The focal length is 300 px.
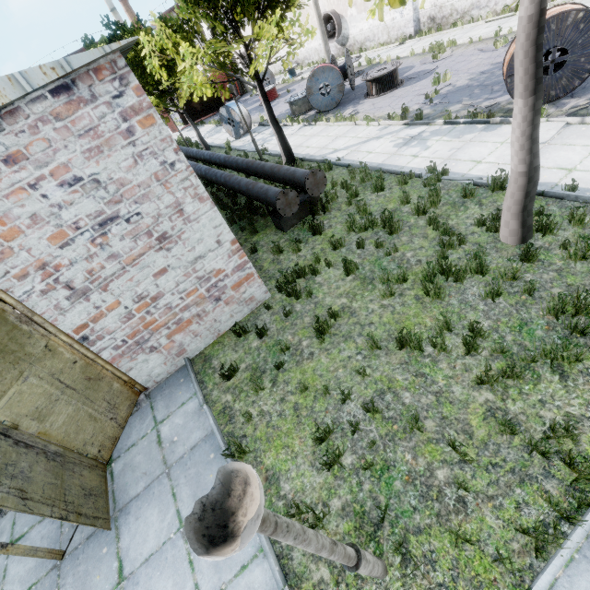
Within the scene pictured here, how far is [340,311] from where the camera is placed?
19.0 ft

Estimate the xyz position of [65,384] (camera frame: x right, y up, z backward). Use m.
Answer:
(-3.94, -1.55, -5.08)

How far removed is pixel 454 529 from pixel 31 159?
6845mm

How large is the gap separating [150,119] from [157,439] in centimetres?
554

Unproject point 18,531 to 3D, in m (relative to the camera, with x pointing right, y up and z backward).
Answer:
(-4.98, -4.26, -5.32)

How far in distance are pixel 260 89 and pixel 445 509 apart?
13.0 metres

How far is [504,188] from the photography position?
21.9 feet

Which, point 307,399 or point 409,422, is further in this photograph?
point 307,399

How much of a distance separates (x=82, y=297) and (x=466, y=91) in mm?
14360

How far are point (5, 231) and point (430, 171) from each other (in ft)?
30.5

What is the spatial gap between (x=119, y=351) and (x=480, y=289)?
6.86 m

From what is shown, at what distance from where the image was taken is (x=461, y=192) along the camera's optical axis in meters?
7.26

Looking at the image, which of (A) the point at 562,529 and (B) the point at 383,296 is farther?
(B) the point at 383,296

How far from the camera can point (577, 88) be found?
27.9 ft

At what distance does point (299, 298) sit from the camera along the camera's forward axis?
6.77 metres

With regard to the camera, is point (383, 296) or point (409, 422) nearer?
point (409, 422)

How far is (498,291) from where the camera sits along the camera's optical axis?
4898 mm

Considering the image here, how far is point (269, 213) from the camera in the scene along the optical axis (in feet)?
28.9

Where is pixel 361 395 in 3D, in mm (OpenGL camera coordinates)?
(1060, -1601, -4680)

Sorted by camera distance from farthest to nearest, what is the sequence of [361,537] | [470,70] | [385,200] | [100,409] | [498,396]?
1. [470,70]
2. [385,200]
3. [100,409]
4. [498,396]
5. [361,537]

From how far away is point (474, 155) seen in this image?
8.16 metres

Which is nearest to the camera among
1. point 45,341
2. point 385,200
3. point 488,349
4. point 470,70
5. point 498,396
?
point 498,396

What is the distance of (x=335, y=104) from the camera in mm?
16375
